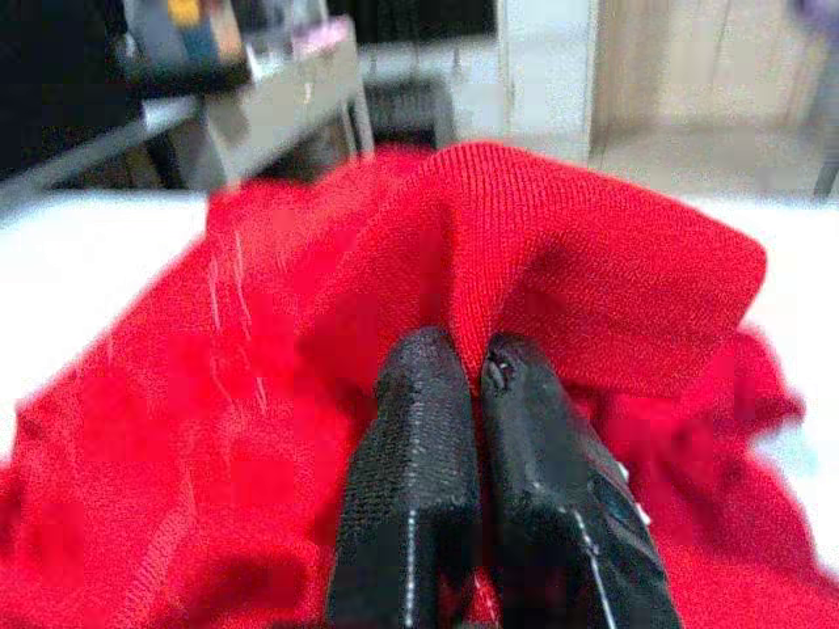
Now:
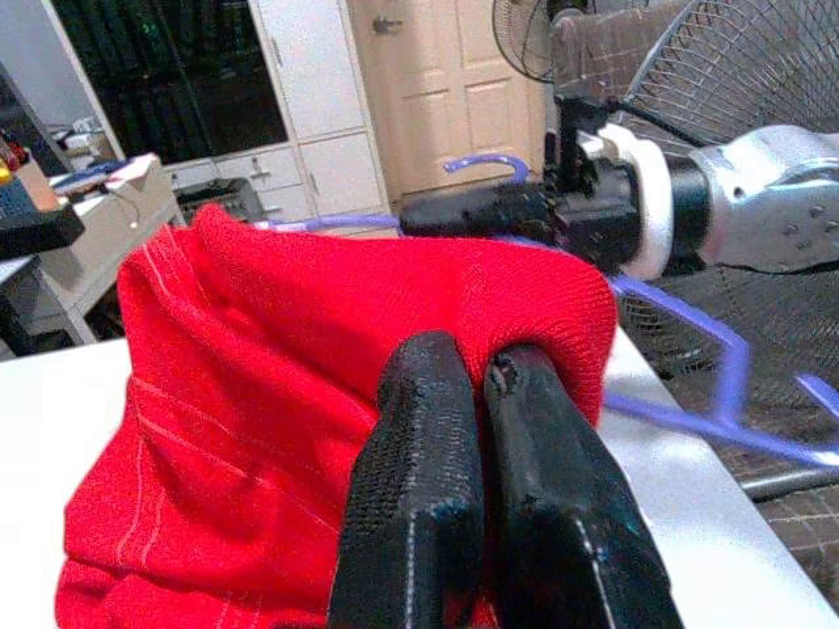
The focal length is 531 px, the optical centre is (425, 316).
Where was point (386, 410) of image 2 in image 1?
on the gripper
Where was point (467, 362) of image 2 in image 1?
on the gripper
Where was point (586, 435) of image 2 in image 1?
on the gripper
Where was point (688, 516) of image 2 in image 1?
out of view
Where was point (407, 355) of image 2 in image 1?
on the gripper
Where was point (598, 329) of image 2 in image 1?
on the gripper
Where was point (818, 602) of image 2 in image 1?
out of view
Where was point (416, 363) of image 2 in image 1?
on the gripper
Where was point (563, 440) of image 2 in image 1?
on the gripper
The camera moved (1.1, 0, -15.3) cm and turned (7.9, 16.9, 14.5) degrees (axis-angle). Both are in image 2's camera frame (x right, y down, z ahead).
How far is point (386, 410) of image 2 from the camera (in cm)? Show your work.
Match in image 1: it moves with the camera, so can't triangulate
Depth ≈ 7.2 cm
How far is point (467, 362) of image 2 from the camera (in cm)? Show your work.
Match in image 1: it moves with the camera, so can't triangulate
Depth ≈ 8.1 cm
